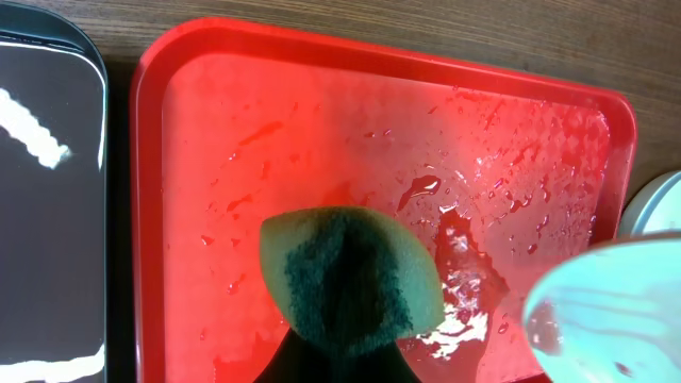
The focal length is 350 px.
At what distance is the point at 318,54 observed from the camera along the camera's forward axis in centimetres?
20.6

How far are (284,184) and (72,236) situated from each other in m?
0.118

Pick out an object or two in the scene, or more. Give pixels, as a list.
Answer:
- green sponge (351,270)

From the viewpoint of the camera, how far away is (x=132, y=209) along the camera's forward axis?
18.4 centimetres

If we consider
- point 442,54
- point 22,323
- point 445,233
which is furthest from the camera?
point 445,233

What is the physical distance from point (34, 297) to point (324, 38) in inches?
8.36

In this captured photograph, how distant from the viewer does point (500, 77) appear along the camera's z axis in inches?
9.83

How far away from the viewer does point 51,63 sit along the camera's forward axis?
166 mm

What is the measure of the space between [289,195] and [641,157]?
0.365 meters

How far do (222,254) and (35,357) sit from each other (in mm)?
111

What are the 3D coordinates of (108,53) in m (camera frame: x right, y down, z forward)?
(-0.120, -0.072, 0.176)

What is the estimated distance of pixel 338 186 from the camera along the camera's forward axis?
0.234 meters

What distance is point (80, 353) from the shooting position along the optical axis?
0.196 m

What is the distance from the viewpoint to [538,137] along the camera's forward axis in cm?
29.0

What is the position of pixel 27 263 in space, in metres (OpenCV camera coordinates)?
(-0.164, 0.037, 0.179)

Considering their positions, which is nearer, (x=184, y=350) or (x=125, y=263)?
(x=125, y=263)

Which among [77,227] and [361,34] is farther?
[361,34]

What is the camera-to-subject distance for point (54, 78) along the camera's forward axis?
0.552 ft
